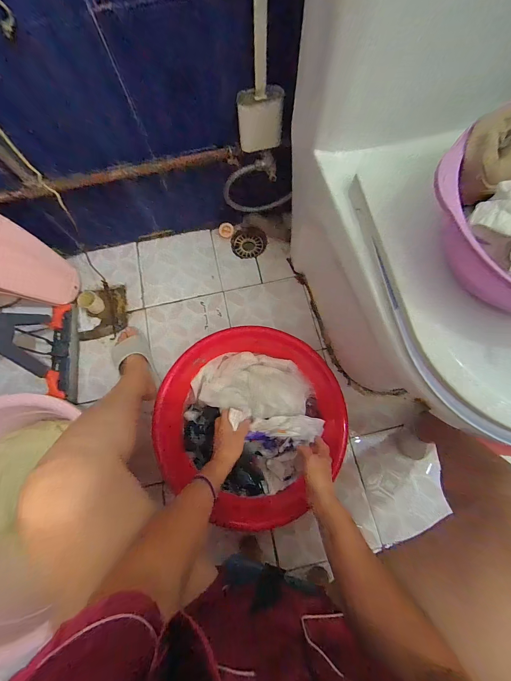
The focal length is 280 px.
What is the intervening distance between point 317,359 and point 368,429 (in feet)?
0.867

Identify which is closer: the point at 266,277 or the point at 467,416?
the point at 467,416

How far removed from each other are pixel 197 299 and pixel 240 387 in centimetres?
32.9

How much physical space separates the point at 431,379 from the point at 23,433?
0.857 metres

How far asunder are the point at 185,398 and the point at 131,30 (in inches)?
27.49

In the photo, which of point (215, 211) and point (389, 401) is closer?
point (389, 401)

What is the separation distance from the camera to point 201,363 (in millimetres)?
682

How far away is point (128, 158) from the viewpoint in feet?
2.110

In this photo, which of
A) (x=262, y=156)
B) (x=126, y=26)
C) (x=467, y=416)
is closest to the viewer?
(x=467, y=416)

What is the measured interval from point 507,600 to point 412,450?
36.3cm

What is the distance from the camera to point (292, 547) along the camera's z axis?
2.110 feet

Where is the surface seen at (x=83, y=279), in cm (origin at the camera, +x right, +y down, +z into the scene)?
(-53.5, -18.9, 85.8)

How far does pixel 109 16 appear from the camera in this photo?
1.452ft

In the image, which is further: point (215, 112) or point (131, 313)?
point (131, 313)

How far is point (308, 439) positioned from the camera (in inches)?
24.66

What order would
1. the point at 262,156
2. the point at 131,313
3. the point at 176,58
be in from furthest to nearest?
1. the point at 131,313
2. the point at 262,156
3. the point at 176,58

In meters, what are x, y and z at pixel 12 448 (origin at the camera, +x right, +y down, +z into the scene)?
(-0.580, 0.257, 0.656)

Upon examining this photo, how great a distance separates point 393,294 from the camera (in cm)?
37.6

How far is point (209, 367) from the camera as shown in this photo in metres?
0.701

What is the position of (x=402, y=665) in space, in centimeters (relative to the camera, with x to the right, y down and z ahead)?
(14.0, 30.9, 26.2)

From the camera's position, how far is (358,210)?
1.404 feet

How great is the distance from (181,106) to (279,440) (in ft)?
2.485

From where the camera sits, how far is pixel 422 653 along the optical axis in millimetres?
271
